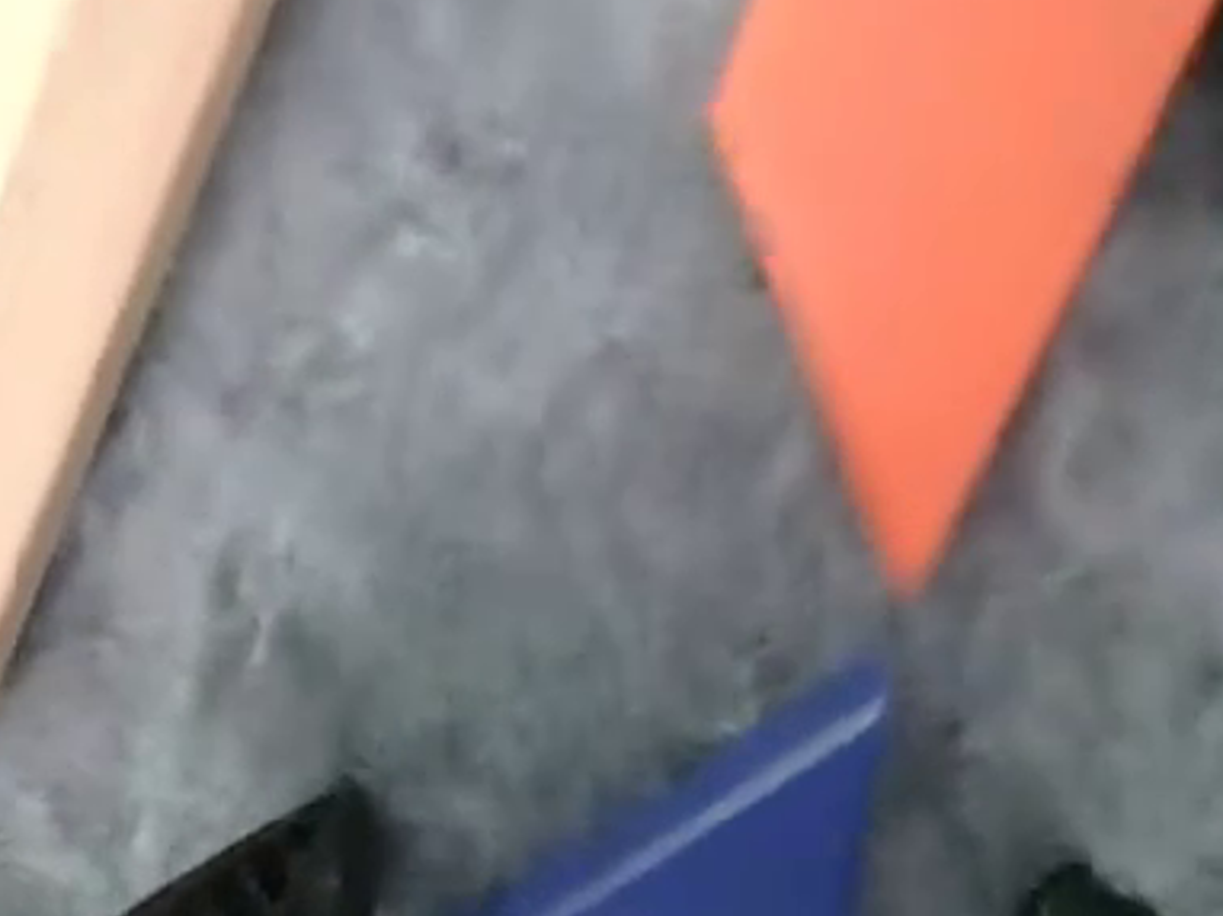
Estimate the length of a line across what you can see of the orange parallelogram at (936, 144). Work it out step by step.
Actual size: about 2.5 cm
Edges: (737, 45), (1104, 228)
Size in pixels = sqrt((1104 - 737)^2 + (228 - 45)^2) = 410 px
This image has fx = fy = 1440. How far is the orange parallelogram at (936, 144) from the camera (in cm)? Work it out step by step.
Depth = focal length * actual size / size in pixels = 1440 * 2.5 / 410 = 8.8 cm
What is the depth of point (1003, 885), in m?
0.115
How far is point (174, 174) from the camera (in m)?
0.092
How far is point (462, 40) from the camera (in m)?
0.096
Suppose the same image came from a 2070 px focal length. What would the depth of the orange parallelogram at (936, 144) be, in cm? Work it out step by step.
Depth = focal length * actual size / size in pixels = 2070 * 2.5 / 410 = 12.6 cm
